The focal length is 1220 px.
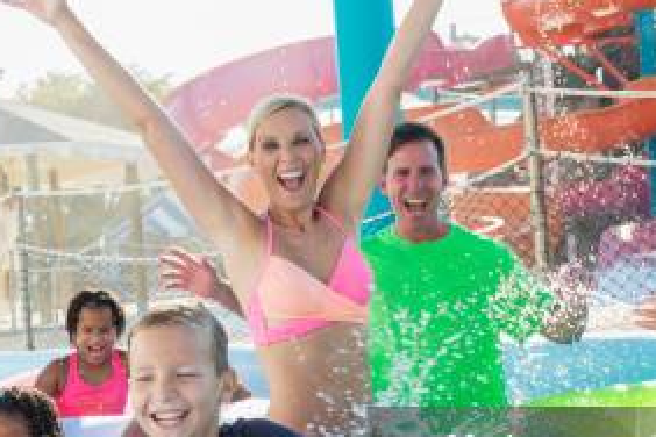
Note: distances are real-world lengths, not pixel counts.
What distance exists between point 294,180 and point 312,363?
38cm

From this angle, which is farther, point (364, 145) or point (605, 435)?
point (605, 435)

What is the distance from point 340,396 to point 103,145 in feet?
42.6

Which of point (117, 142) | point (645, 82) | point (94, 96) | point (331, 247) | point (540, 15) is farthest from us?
point (94, 96)

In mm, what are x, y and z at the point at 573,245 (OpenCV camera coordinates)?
(2061, 234, 10495)

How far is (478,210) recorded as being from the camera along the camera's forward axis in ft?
31.9

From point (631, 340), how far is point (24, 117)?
1161 cm

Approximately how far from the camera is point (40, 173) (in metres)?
15.6

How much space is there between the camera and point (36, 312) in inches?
478

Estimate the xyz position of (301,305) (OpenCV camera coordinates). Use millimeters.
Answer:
(-54, 176, 2467)

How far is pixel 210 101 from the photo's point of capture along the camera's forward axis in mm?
11594

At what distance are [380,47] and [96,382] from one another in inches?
63.9

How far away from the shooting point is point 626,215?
35.9ft

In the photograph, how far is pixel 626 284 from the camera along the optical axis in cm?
921

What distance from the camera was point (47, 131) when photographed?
15.3 meters

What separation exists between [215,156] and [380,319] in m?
8.85

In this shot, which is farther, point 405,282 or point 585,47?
point 585,47

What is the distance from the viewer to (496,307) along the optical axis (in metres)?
3.02

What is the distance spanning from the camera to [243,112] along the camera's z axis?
11.5 metres

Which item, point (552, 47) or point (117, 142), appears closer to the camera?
point (552, 47)

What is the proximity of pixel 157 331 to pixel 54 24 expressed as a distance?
790 millimetres

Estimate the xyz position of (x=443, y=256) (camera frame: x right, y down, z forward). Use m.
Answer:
(0.28, 0.09, 3.00)

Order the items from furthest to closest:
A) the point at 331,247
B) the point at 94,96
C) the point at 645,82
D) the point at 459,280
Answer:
the point at 94,96 → the point at 645,82 → the point at 459,280 → the point at 331,247
